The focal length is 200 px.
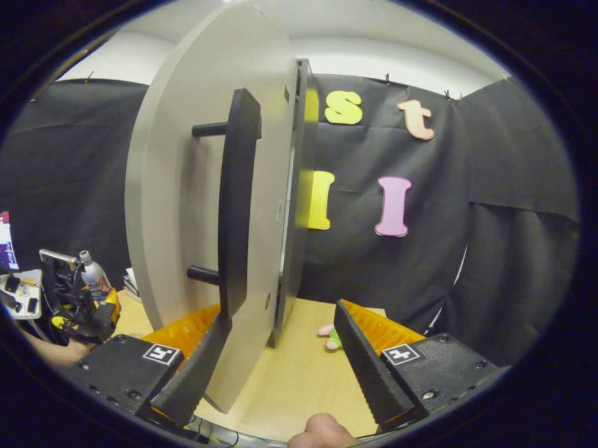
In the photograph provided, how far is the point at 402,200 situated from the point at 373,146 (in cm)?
29.9

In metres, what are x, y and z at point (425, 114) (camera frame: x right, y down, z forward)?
(0.637, -0.609, 0.689)

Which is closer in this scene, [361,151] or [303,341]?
[303,341]

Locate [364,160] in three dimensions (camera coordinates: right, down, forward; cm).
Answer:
(29.5, -31.6, 81.4)

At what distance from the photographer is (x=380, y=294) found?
0.86 metres

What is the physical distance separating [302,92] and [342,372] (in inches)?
33.53

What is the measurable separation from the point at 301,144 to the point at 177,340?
416 mm

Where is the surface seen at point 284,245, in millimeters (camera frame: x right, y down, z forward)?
(-32, 53, 432)

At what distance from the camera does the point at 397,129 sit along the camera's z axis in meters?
0.76

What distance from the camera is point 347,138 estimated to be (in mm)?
816

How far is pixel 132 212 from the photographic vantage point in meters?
0.08

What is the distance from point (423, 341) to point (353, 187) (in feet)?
2.70

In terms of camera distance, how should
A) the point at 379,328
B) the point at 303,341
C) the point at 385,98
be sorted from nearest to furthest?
the point at 379,328 < the point at 303,341 < the point at 385,98

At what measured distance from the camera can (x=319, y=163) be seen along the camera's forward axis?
841 mm

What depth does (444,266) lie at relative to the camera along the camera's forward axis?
75.5 centimetres

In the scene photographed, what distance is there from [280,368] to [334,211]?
70.9 cm

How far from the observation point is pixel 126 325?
39.3 centimetres

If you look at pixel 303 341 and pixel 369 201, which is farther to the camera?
pixel 369 201

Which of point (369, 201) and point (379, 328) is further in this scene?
point (369, 201)

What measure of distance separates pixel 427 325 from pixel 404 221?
68.8 centimetres

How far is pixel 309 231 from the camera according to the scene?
0.88 meters

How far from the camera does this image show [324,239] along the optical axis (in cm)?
87.3

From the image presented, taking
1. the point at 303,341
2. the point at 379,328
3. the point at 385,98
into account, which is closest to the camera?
the point at 379,328
